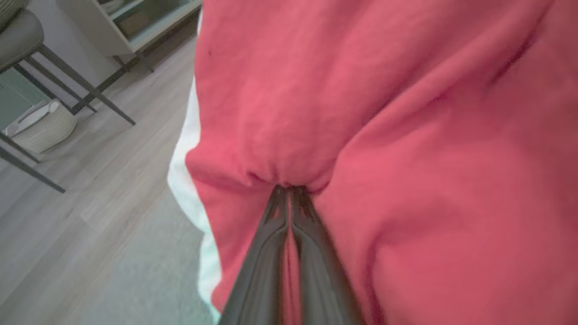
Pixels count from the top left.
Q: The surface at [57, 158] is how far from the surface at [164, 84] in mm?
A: 685 millimetres
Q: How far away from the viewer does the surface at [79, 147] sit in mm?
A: 1113 millimetres
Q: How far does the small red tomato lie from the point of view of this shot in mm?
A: Can't see any small red tomato
